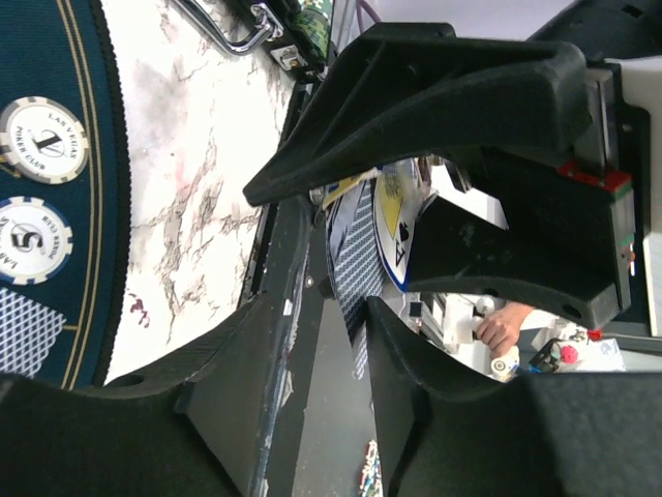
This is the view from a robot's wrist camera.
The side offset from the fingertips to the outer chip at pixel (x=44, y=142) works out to 130 mm left.
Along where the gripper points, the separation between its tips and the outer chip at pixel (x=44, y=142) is 81 mm.
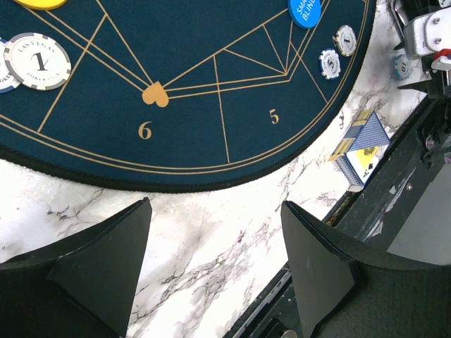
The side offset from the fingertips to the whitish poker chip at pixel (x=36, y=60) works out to 132 mm left.
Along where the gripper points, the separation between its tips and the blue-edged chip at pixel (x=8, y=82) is 91 mm.
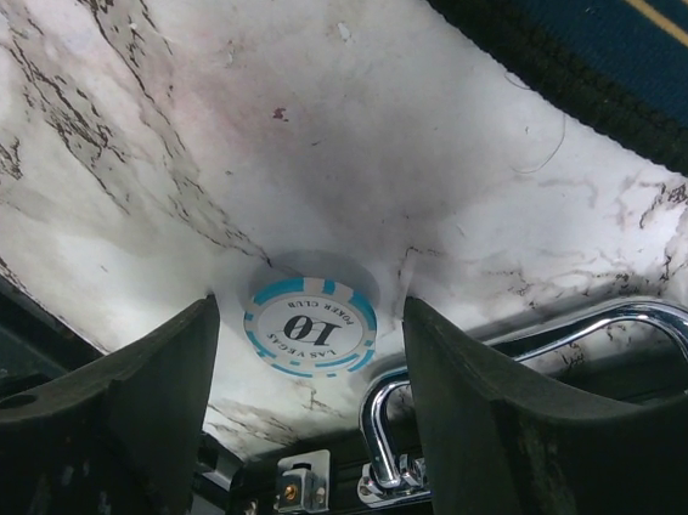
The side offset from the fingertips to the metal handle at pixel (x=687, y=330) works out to 103 mm right.
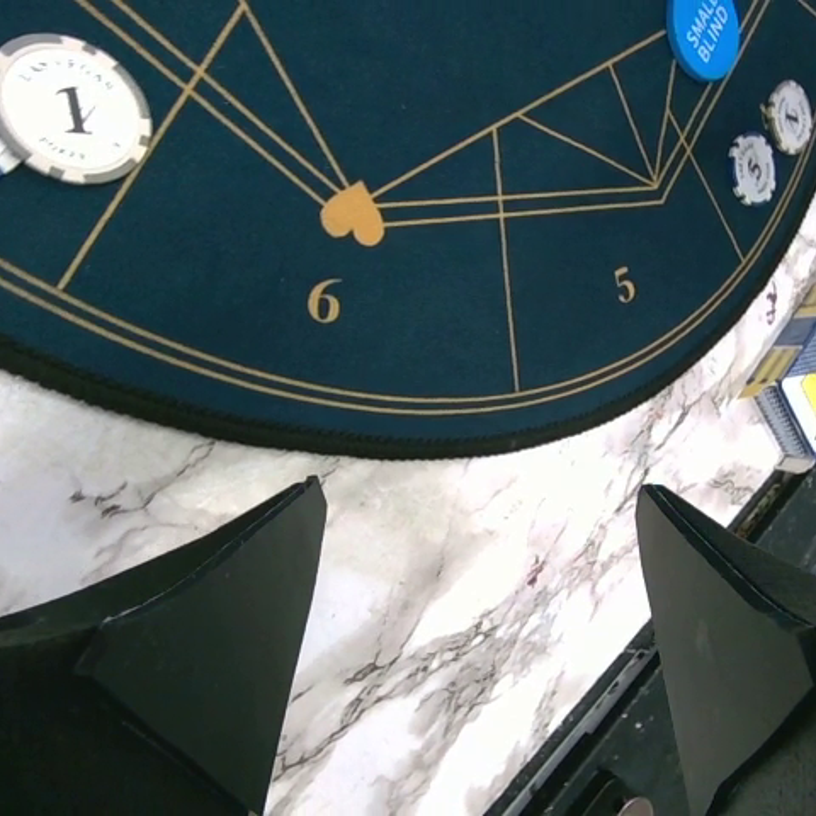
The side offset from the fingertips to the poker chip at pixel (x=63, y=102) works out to 119 mm left.
